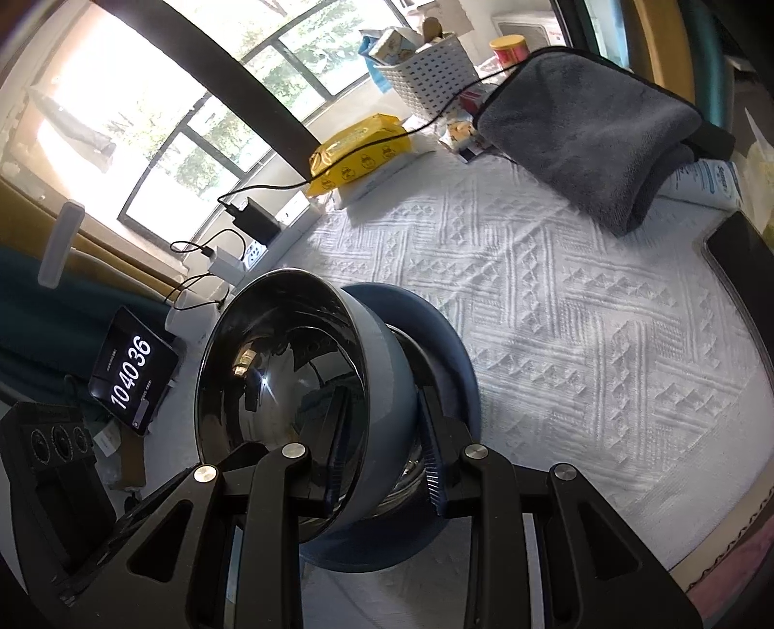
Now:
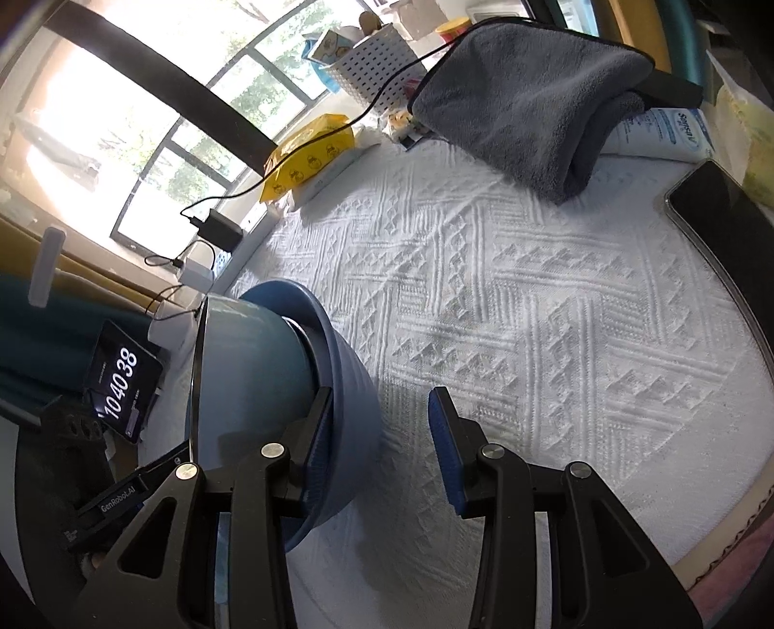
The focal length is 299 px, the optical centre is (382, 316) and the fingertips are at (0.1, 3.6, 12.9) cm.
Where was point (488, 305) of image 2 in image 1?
[560, 322]
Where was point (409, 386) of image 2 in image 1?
[486, 393]
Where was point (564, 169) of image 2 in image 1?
[629, 207]
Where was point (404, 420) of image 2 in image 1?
[481, 425]
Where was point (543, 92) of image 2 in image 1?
[609, 130]
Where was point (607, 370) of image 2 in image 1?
[656, 383]
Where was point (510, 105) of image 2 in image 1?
[575, 135]
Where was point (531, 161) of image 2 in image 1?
[599, 195]
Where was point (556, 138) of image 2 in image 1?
[626, 180]
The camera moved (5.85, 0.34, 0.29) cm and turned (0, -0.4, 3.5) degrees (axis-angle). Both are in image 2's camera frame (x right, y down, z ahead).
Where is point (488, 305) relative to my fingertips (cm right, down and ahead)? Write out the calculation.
Match in image 1: (560, 322)
Lens distortion: too large to triangulate
Depth by eye ≈ 17.5 cm
Right of the camera ≈ 6.5 cm
Down from the camera ≈ -0.6 cm
From the fingertips = (right, down, depth) − fingertips = (6.5, -0.6, 17.5) − (0.1, 3.6, 12.9) = (6.4, -4.2, 4.6) cm
Would closing now pinch that exact spot? no
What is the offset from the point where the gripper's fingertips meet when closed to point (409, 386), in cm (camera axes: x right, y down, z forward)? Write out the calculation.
Match in image 1: (486, 393)
Lens distortion: too large to triangulate
Depth by eye ≈ 18.7 cm
Right of the camera = (x − centre x) × depth / focal length = (409 − 382) × 18.7 / 299 = 1.7 cm
Down from the camera = (y − centre y) × depth / focal length = (386 − 316) × 18.7 / 299 = 4.4 cm
From the fingertips = (right, down, depth) − fingertips = (1.7, 4.4, 18.7) − (0.1, 3.6, 12.9) = (1.6, 0.8, 5.8) cm
Would closing now pinch that exact spot? no
